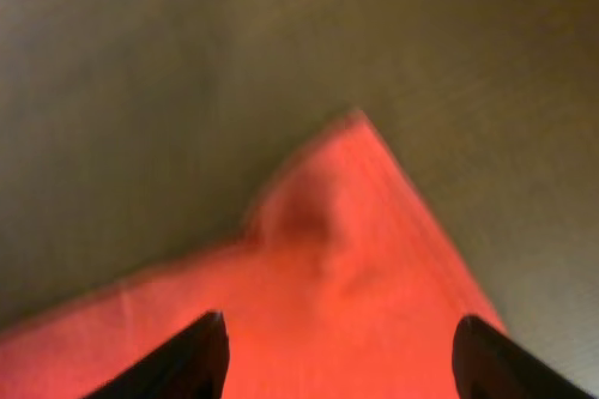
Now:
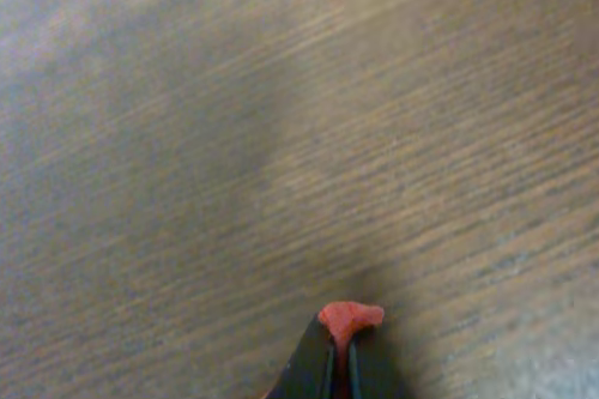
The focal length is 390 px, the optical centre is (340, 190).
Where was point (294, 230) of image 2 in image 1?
[292, 112]
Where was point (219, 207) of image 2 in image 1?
[251, 104]
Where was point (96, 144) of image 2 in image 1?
[174, 75]
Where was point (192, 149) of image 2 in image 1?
[231, 73]
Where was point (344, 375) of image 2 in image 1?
on the gripper
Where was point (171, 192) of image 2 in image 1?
[223, 98]
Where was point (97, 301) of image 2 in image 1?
[190, 159]
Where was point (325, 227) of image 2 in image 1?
[309, 108]
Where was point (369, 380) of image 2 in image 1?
on the gripper
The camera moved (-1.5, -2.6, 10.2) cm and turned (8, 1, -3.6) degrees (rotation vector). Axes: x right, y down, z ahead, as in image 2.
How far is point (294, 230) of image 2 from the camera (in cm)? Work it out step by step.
Match in image 1: (292, 112)
Lens distortion: small
Without the rotation = (292, 112) rotated by (-8, -1, 3.6) degrees = (289, 164)
Shift in y = 164 - 230 = -66 px
Pixels from centre = 164 - 190 = -26 px
Depth = (focal length * move down - pixels from centre * move ahead) / shift = (390 * (-2.6) - (-26) * 10.2) / (-66) = (-1014 - (-265.2)) / (-66) = -748.8 / (-66) = 11.3 cm
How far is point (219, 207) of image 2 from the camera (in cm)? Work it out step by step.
Match in image 1: (251, 104)
Lens distortion: small
Without the rotation = (251, 104) rotated by (-8, -1, 3.6) degrees = (250, 154)
Shift in y = 154 - 207 = -53 px
Pixels from centre = 154 - 190 = -36 px
Depth = (focal length * move down - pixels from centre * move ahead) / shift = (390 * (-2.6) - (-36) * 10.2) / (-53) = (-1014 - (-367.2)) / (-53) = -646.8 / (-53) = 12.2 cm
